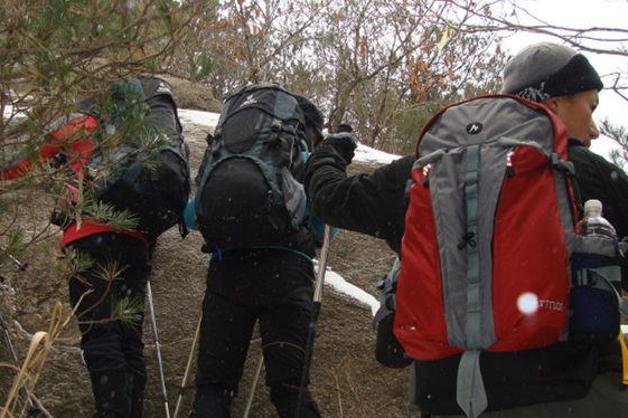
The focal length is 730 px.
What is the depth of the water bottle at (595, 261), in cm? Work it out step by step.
Edge pixels: (597, 199), (595, 339)
Physical span ≈ 37.3 cm
Span in the image = √((597 − 595)² + (339 − 199)²) = 140 px
Depth = focal length × physical span ÷ span in the image = 730 × 37.3 ÷ 140 = 194.5 cm
